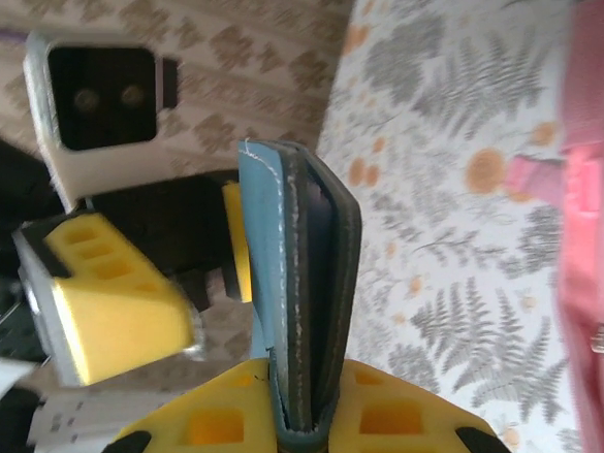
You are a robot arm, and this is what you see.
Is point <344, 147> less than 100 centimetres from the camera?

Yes

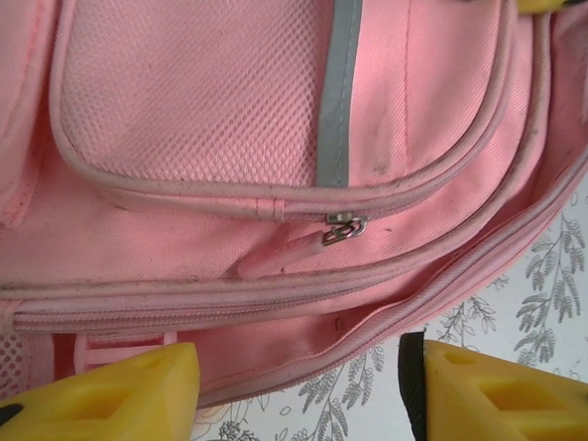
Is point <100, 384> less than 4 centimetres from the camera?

No

